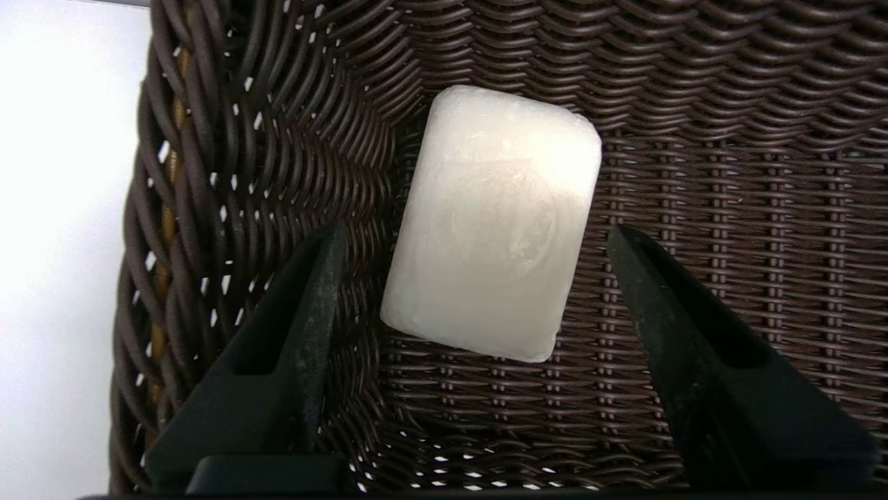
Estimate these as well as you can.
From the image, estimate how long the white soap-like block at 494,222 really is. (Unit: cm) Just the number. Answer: 8.7
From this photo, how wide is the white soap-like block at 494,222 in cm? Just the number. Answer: 6.0
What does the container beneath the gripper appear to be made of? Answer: Woven wicker-like strands
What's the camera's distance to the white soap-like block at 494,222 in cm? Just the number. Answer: 14.7
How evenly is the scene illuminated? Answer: Unevenly, with bright and dark areas
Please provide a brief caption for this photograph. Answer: Pale block between two gripper fingers
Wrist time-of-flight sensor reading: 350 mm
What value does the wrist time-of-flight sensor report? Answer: 350 mm
